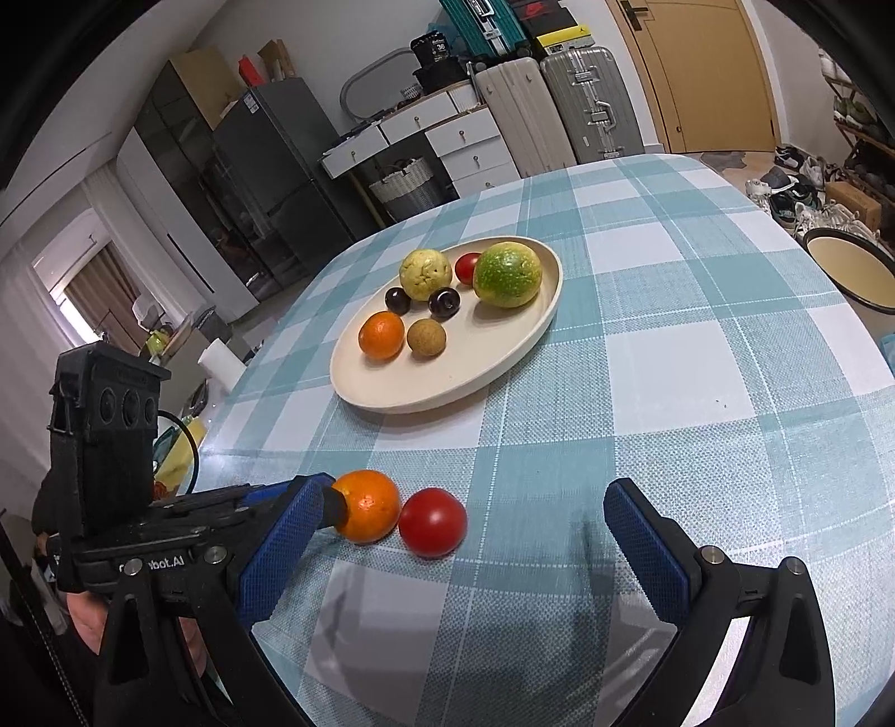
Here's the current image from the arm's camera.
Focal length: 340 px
Prompt: Zoomed in at the top of this image and scrolling down, which of the red tomato at pixel (433, 516) or the brown round fruit at pixel (427, 339) comes into view first?
[a] the red tomato
[b] the brown round fruit
Response: b

Prompt: If a banner gradually covered the image from the bottom up, which of the brown round fruit at pixel (427, 339) or the red tomato at pixel (433, 516) would be hidden first?
[a] the red tomato
[b] the brown round fruit
Response: a

Prompt: Would it be a mistake to say the brown round fruit at pixel (427, 339) is farther from the camera than the red tomato at pixel (433, 516)?
[a] yes
[b] no
Response: b

